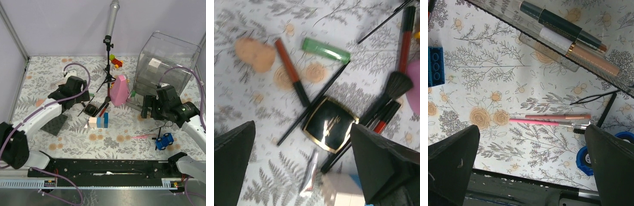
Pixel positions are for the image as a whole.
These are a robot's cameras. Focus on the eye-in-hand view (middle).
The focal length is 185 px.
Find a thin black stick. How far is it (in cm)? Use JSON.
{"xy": [314, 103], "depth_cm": 26.7}
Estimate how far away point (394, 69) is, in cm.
28.5
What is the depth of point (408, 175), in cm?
6.7
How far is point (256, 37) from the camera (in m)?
0.260
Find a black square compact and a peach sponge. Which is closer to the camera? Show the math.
Black square compact: at (330, 123), depth: about 25.8 cm
Peach sponge: at (255, 54), depth: about 22.6 cm
Depths: 22.6 < 25.8
Closer to the camera: peach sponge
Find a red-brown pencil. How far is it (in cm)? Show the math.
Location: (291, 70)
Opposite edges: (276, 39), (307, 106)
Apparent size = sqrt((307 - 276)^2 + (106 - 39)^2) = 74 px
Real size: about 10.1 cm
Distance = focal length * real size / apparent size = 185 * 10.1 / 74 = 25.2 cm
